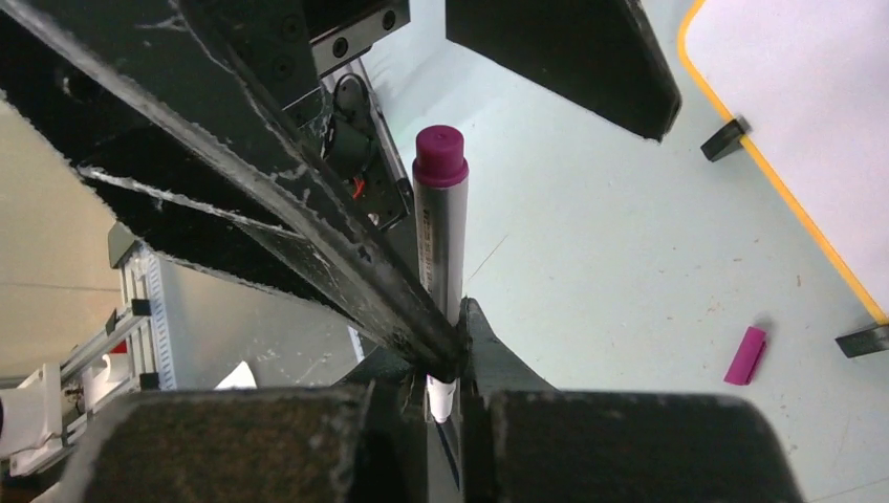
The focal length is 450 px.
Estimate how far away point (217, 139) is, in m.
0.061
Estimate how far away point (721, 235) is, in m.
0.328
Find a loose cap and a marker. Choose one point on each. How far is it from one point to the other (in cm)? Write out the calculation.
Loose cap: pixel (745, 353), depth ~ 30.5 cm
Marker: pixel (440, 231), depth ~ 9.7 cm
Offset across the image ~ 21.7 cm
Depth offset = 30.5 - 9.7 = 20.8 cm
Distance = sqrt(offset across the image**2 + depth offset**2) = sqrt(21.7**2 + 20.8**2) = 30.1 cm
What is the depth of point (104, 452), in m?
0.032
